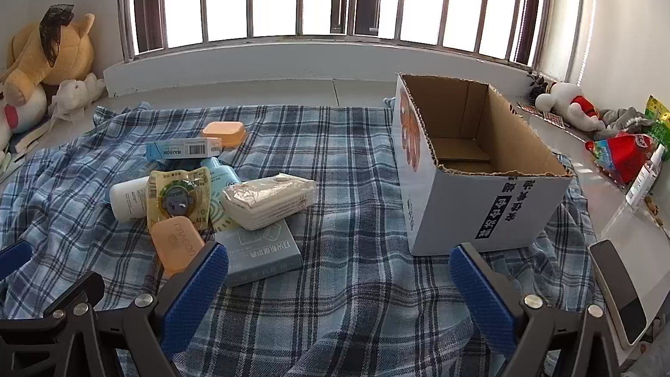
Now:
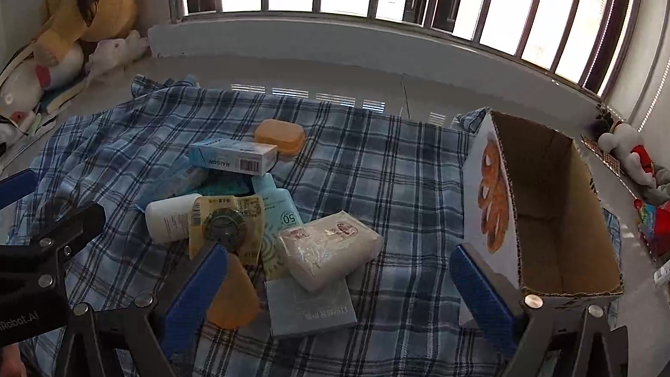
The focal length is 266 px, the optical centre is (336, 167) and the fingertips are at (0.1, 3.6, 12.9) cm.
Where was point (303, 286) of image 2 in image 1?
[245, 226]
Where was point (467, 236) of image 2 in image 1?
[403, 183]
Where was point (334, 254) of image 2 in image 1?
[271, 194]
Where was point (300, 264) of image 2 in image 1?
[239, 202]
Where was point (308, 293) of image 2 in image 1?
[251, 234]
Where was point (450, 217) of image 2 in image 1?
[383, 170]
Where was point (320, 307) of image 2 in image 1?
[264, 245]
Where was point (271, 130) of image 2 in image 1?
[215, 128]
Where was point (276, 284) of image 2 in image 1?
[223, 235]
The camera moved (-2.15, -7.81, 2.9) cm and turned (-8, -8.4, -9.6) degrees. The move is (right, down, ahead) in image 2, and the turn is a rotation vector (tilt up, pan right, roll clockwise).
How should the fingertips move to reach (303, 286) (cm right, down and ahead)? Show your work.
In image 1: (245, 226)
Lens distortion: small
Corrected for the turn = (245, 226) rotated by (8, 8.4, 9.6) degrees = (283, 175)
Shift in y = 175 - 286 = -111 px
Pixels from centre = 175 - 167 = 8 px
Depth = (focal length * move down - pixels from centre * move ahead) / shift = (266 * (-7.81) - 8 * 2.9) / (-111) = (-2077.46 - 23.2) / (-111) = -2100.66 / (-111) = 18.9 cm
Right of the camera ≈ -2.5 cm
Down from the camera ≈ 9.1 cm
Offset = (right, down, depth) - fingertips = (-2.5, 9.1, 18.9) - (0.1, 3.6, 12.9) = (-2.6, 5.5, 6.0) cm
Between the fingers? no
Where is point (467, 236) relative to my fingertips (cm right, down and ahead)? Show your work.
In image 1: (403, 183)
Lens distortion: too large to triangulate
Depth ≈ 23.5 cm
Right of the camera ≈ 13.0 cm
Down from the camera ≈ 6.9 cm
Offset = (right, down, depth) - fingertips = (13.0, 6.9, 23.5) - (0.1, 3.6, 12.9) = (12.9, 3.3, 10.6) cm
Between the fingers? no
